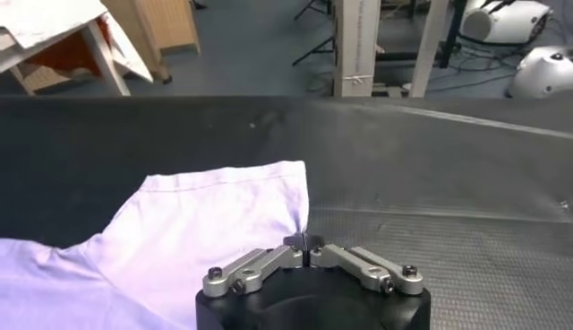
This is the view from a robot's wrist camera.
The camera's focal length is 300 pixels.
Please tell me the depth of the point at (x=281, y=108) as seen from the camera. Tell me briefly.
The point at (x=281, y=108) sits 34.8 centimeters from the camera.
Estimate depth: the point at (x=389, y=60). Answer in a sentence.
From the lens, the point at (x=389, y=60) is about 203.2 centimeters away.
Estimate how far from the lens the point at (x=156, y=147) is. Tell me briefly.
The camera depth at the point at (x=156, y=147) is 31.7 centimeters.
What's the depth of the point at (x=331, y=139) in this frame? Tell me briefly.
The point at (x=331, y=139) is at a depth of 30.2 centimeters.
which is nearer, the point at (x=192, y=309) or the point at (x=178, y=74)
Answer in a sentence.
Of the two, the point at (x=192, y=309) and the point at (x=178, y=74), the one nearest the camera is the point at (x=192, y=309).
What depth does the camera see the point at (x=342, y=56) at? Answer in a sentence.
In this image, the depth of the point at (x=342, y=56) is roughly 101.3 centimeters.
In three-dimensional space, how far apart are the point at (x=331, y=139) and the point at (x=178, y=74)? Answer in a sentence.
A straight line from the point at (x=331, y=139) to the point at (x=178, y=74) would be 219.8 centimeters long.
